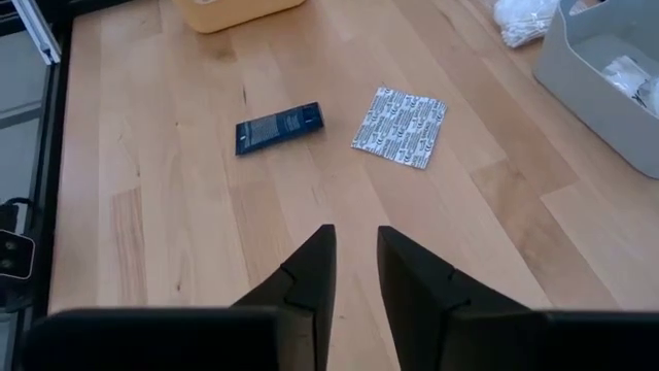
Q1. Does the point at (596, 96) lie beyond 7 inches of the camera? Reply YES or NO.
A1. YES.

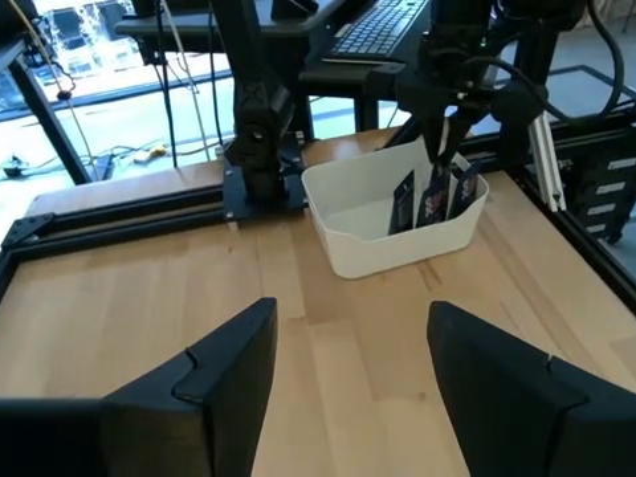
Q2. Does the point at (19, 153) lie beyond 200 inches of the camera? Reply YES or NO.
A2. NO.

